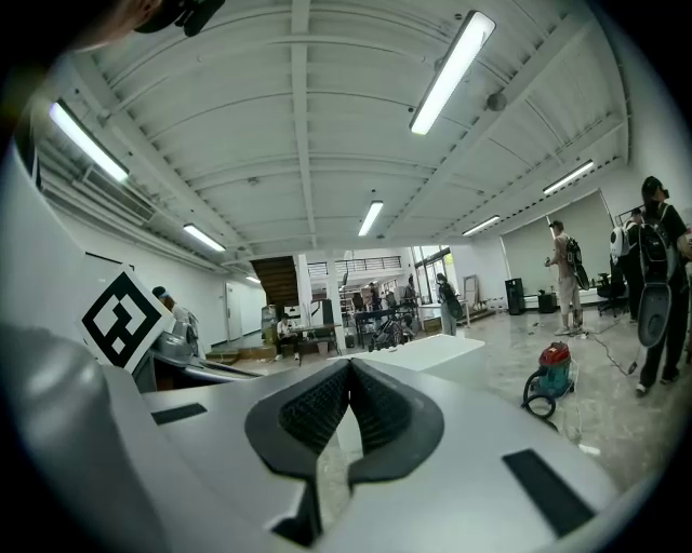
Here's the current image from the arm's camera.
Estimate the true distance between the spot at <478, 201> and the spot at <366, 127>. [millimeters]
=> Roughly 3093 mm in a straight line.
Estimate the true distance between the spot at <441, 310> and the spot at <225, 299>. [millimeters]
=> Roughly 6479 mm in a straight line.
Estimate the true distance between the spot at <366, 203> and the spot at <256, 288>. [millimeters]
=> Roughly 5028 mm in a straight line.
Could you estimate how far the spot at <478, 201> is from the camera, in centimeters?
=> Estimated at 294.5 cm.
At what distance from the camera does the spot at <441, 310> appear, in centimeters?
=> Approximately 354.8 cm.
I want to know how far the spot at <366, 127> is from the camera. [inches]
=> Its depth is about 57.7 in.
